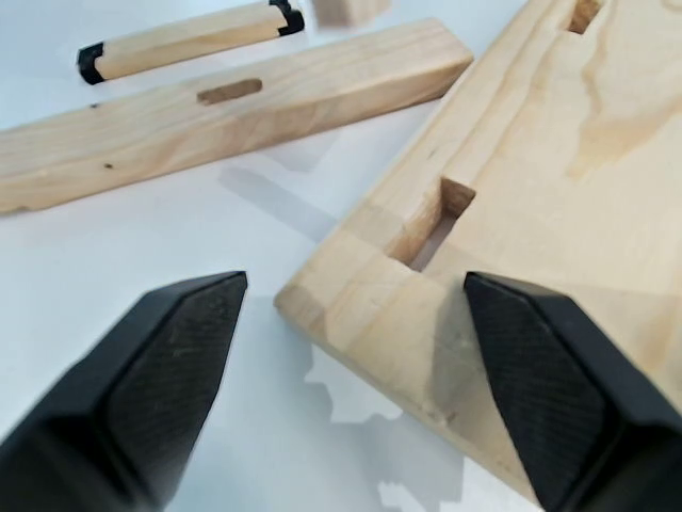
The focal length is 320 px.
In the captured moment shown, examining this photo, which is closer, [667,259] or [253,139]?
[667,259]

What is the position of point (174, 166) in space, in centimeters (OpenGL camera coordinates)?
(-8.2, 4.9, -15.3)

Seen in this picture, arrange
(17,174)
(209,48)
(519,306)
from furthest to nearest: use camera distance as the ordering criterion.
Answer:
(209,48)
(17,174)
(519,306)

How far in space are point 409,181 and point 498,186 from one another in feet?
0.10

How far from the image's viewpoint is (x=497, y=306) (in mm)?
79

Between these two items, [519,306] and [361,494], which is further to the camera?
[361,494]

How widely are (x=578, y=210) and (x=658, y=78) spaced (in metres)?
0.09

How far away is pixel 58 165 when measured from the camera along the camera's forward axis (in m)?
0.14

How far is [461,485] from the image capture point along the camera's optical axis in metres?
0.09

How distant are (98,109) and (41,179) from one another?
0.136 ft

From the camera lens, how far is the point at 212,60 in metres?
0.19

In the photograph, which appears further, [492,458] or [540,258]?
[540,258]

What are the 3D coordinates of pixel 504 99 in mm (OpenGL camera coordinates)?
(63, 68, -129)

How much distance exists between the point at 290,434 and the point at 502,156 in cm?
12.1

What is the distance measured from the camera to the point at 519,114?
0.13 meters

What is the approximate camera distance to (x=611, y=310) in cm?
9.2

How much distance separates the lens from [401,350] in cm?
9.2

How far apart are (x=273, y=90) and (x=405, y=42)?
0.228 ft

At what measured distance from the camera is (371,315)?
9.7 centimetres

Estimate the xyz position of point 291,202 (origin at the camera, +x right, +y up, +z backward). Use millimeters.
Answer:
(-25, 31, -144)

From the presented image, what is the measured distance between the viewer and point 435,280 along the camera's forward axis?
9.7cm

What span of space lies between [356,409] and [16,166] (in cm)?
17.6

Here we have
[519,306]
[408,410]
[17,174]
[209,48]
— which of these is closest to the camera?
[519,306]
